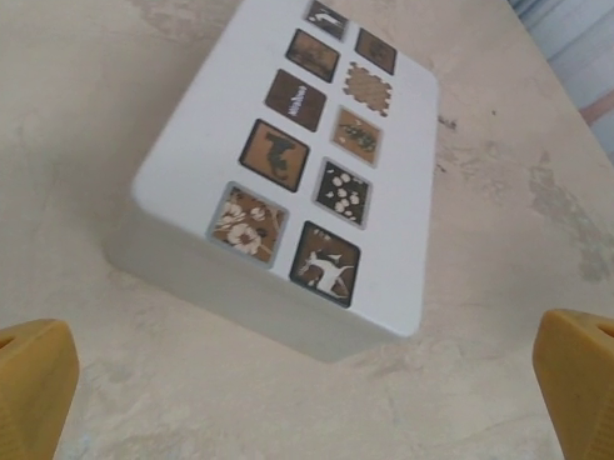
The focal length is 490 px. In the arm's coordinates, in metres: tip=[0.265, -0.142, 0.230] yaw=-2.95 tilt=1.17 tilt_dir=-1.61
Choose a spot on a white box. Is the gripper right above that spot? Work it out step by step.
White box: at (174, 239)
Going straight down, the gripper lands at: (99, 454)
Offset right in the image ≈ 0.003 m
Offset up in the image ≈ 0.089 m
Image right, in the arm's axes = (cos(yaw), sin(yaw)) = (cos(-2.95), sin(-2.95)) = (-0.982, -0.190)
Image up, in the arm's axes = (-sin(yaw), cos(yaw)) = (0.190, -0.982)
Move = offset right * image right + offset up * image up = 0.003 * (-0.982, -0.190) + 0.089 * (0.190, -0.982) = (0.014, -0.088) m
Target = tip + move = (0.265, -0.142) + (0.014, -0.088) = (0.279, -0.230) m
Length of the move = sqrt(0.014^2 + (-0.088)^2) = 0.089 m
Lined up (within 0.02 m)? 0.089 >= 0.02, so no
